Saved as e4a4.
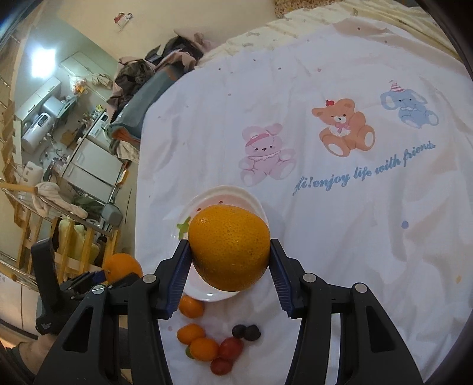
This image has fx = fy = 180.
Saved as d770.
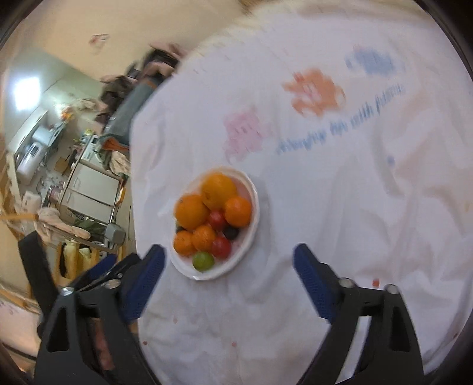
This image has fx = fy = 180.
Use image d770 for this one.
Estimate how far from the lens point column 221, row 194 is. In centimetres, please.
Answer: About 26.7 cm from the camera.
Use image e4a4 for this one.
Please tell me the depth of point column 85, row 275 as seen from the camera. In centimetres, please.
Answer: Roughly 20.8 cm.
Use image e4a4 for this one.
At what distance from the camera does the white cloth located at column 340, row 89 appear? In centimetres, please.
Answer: The white cloth located at column 340, row 89 sits about 27.9 cm away.
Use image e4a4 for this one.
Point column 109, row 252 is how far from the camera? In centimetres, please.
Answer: Maybe 121.7 cm.
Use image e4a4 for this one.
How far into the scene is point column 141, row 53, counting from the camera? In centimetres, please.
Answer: I'd estimate 101.0 cm.
